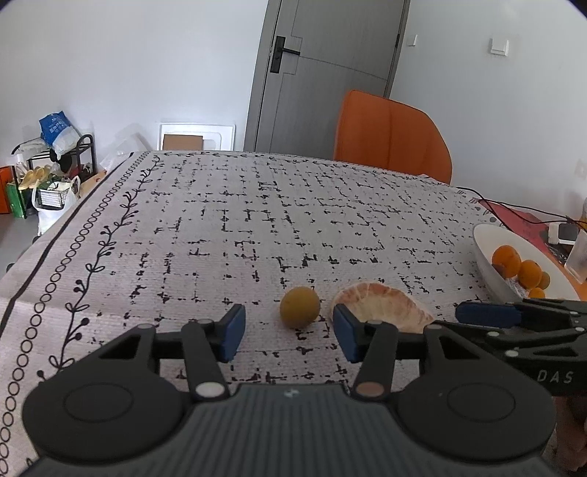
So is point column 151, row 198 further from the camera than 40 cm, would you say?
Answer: No
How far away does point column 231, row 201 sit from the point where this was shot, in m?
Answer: Point column 231, row 201 sits about 0.292 m away.
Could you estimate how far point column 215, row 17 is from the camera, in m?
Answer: Looks like 1.077 m.
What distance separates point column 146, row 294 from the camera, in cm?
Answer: I'd estimate 16.6 cm.
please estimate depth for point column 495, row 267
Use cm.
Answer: 24.3 cm or so.
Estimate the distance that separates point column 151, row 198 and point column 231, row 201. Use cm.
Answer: That's roughly 9.2 cm.
